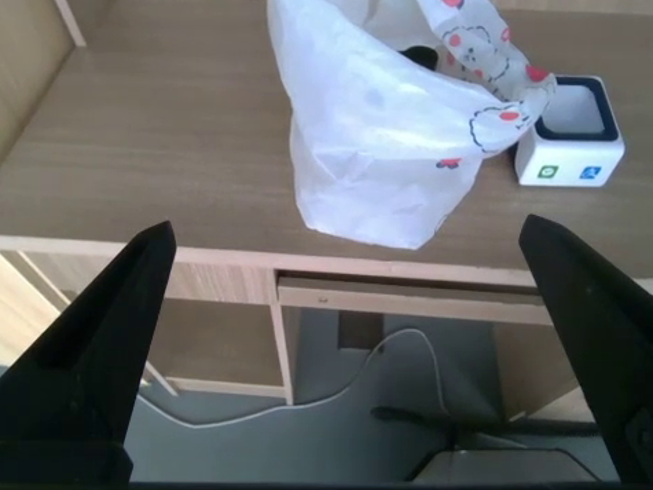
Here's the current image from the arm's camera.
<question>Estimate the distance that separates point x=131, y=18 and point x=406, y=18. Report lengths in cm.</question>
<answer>43.0 cm</answer>
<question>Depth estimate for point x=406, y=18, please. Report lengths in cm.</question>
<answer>50.6 cm</answer>
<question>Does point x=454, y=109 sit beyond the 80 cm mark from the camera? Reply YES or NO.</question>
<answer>NO</answer>
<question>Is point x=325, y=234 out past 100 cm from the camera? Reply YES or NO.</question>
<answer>NO</answer>
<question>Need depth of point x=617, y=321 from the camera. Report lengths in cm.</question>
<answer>9.0 cm</answer>
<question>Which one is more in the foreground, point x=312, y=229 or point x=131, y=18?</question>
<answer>Point x=312, y=229</answer>
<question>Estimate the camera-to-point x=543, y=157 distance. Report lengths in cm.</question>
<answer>48.8 cm</answer>
